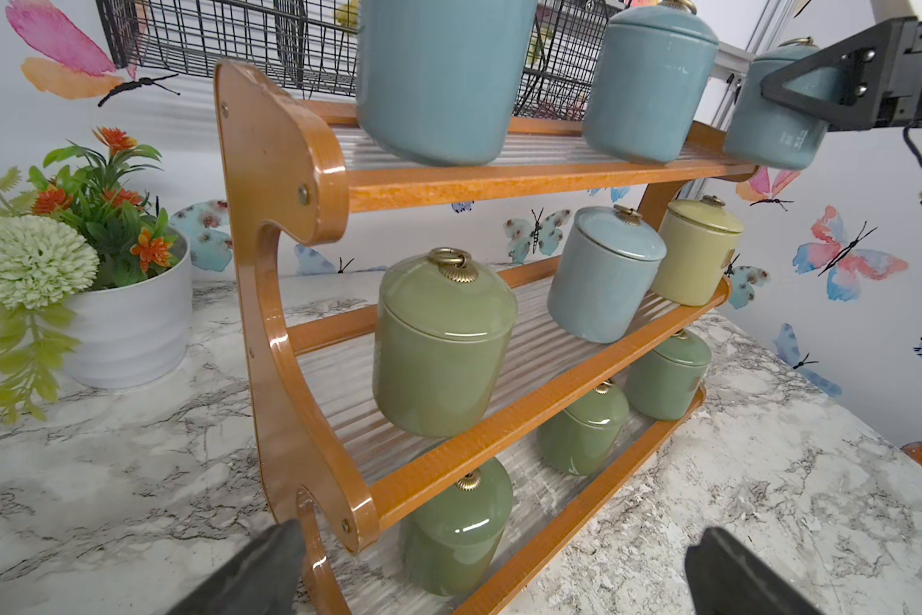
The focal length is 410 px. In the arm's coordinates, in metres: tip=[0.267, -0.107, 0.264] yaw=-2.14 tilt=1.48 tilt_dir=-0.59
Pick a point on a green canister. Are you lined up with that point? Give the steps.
Green canister: at (451, 534)
Where the gripper would land, going straight down: below the image
Error right in the image ≈ 0.009 m
Error up in the image ≈ 0.094 m
Image right, in the arm's axes = (cos(yaw), sin(yaw)) = (cos(-2.14), sin(-2.14)) = (-0.539, -0.842)
Image up, in the arm's axes = (-sin(yaw), cos(yaw)) = (0.842, -0.539)
Move = error right × image right + error up × image up = 0.009 × (-0.539, -0.842) + 0.094 × (0.842, -0.539) = (0.074, -0.058) m
New position = tip + move = (0.267, -0.107) + (0.074, -0.058) = (0.341, -0.165) m
Length of the move = √(0.074² + (-0.058)²) = 0.094 m
Lined up (within 0.02 m)? 0.094 ≥ 0.02, so no
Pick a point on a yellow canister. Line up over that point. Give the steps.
Yellow canister: at (700, 231)
Where the gripper would land, going straight down: below the image
Error right in the image ≈ 0.214 m
Error up in the image ≈ 0.329 m
Image right, in the arm's axes = (cos(yaw), sin(yaw)) = (cos(-2.14), sin(-2.14)) = (-0.539, -0.842)
Image up, in the arm's axes = (-sin(yaw), cos(yaw)) = (0.842, -0.539)
Move = error right × image right + error up × image up = 0.214 × (-0.539, -0.842) + 0.329 × (0.842, -0.539) = (0.162, -0.358) m
New position = tip + move = (0.267, -0.107) + (0.162, -0.358) = (0.429, -0.465) m
Length of the move = √(0.162² + (-0.358)²) = 0.393 m
Lined up to begin with (within 0.02 m)? 0.393 ≥ 0.02, so no
